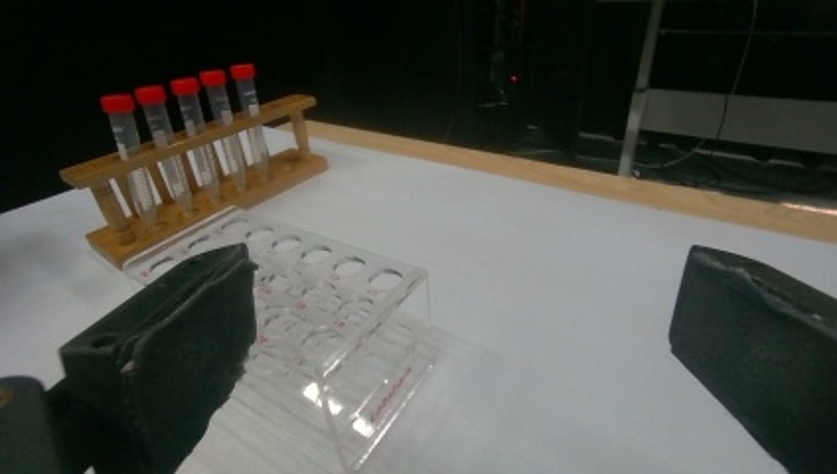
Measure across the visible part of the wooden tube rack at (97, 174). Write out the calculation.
True span ≈ 21.8 cm
Opposite edges: (104, 214), (308, 148)
Apparent span = √((308 - 104)² + (214 - 148)²) = 214 px
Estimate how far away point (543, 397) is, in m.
0.232
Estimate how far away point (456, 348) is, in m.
0.266
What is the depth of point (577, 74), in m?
1.556
